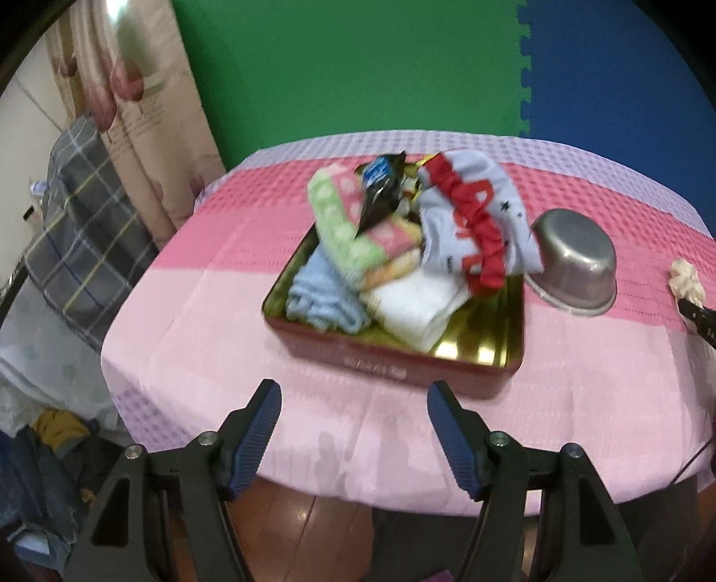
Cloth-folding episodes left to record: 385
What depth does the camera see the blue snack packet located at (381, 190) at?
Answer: 18.5cm
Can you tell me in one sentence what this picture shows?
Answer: An open two-jawed gripper faces a table with a pink and white cloth, on which sit a rectangular tin full of folded fabrics and a dark packet, with an upturned metal bowl beside it.
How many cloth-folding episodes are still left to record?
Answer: 385 episodes
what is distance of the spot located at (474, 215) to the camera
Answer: 17.5cm
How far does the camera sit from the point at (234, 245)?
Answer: 33.7cm
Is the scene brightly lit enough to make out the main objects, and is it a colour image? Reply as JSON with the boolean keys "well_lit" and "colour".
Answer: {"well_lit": true, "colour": true}
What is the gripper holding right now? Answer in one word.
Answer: Nothing
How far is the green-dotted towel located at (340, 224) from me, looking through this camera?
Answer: 20.7cm
